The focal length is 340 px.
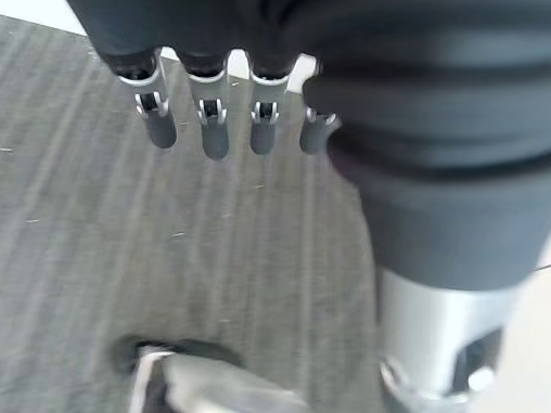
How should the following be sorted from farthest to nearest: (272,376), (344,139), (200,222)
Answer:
(200,222), (272,376), (344,139)

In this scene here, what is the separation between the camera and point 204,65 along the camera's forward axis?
0.135 m

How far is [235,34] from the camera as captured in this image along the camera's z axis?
0.079 meters

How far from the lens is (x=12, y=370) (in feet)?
1.458

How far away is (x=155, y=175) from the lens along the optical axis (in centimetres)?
61.6

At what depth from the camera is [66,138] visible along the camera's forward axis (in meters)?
0.608

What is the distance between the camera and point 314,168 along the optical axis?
2.317ft

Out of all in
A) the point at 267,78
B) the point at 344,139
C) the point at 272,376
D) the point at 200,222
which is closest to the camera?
the point at 344,139

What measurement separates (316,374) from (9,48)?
83.6 cm

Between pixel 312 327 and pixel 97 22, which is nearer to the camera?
pixel 97 22

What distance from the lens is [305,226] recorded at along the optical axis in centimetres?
64.2

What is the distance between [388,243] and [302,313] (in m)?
0.532

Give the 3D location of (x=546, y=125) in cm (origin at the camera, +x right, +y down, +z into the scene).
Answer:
(3.5, -1.1, 4.6)

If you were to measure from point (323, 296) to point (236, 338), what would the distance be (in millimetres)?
166

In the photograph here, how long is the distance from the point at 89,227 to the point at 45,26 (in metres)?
0.471

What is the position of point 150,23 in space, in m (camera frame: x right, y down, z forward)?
(-0.028, -0.041, 0.076)

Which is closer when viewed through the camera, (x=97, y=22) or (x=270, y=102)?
(x=97, y=22)

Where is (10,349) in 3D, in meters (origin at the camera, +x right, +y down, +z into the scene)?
(-0.369, 0.199, 0.454)

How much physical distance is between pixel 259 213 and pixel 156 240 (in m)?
0.189

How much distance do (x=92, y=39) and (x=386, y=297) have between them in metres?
0.095

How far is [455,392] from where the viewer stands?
64mm

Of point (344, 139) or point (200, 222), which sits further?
point (200, 222)

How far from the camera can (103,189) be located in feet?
1.909
